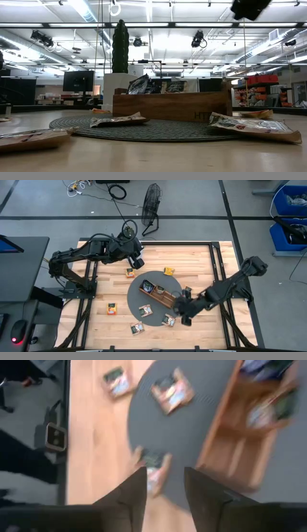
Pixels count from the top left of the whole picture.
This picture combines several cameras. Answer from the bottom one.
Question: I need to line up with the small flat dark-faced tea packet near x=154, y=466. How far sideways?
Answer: Left: 0.007 m.

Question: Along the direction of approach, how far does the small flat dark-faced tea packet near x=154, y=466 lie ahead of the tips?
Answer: 0.141 m.

